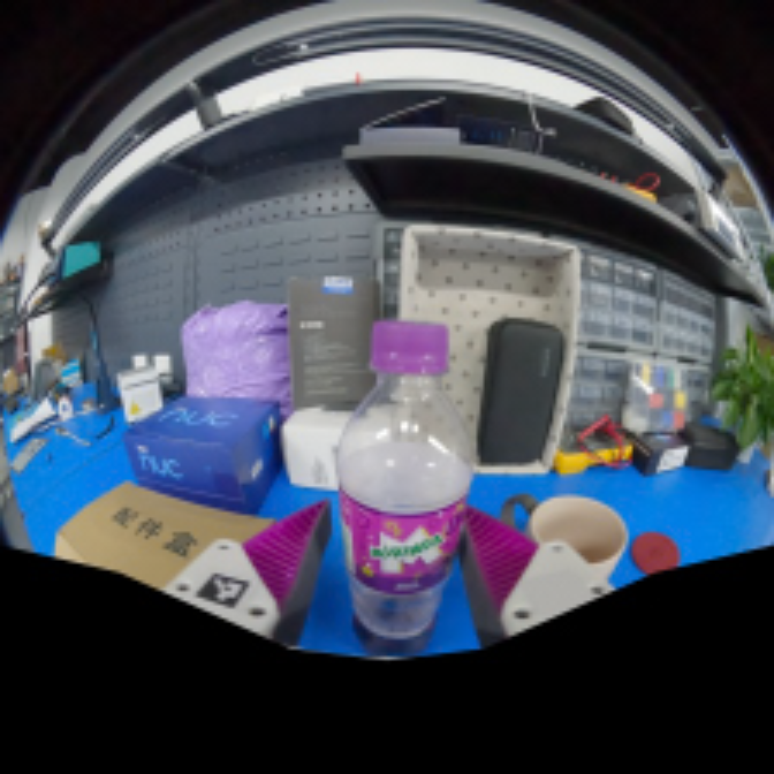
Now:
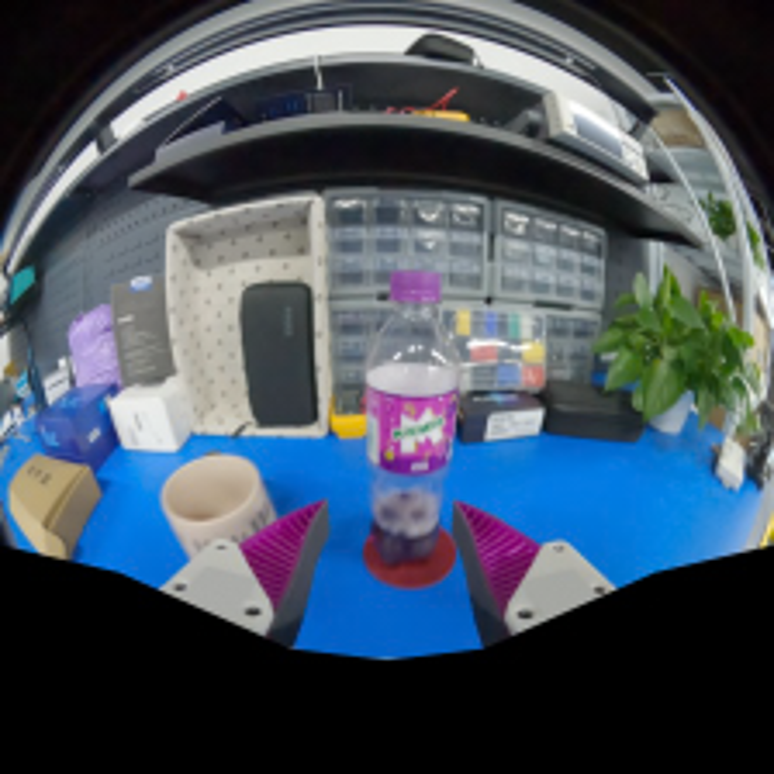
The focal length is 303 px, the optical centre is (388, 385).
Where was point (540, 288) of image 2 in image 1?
[680, 346]
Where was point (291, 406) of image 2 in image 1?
[525, 444]
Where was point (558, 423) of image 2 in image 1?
[695, 457]
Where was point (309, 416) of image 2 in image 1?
[534, 454]
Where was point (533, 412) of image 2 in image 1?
[682, 449]
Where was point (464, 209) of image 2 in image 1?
[645, 275]
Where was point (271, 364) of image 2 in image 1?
[519, 402]
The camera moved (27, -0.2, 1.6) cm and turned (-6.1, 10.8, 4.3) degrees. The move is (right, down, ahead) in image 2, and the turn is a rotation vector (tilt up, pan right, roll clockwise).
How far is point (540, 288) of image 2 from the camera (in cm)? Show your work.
In image 1: (680, 346)
Lens distortion: too large to triangulate
Depth ≈ 48.7 cm
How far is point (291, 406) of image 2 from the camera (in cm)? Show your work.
In image 1: (525, 444)
Lens distortion: too large to triangulate
Depth ≈ 43.5 cm
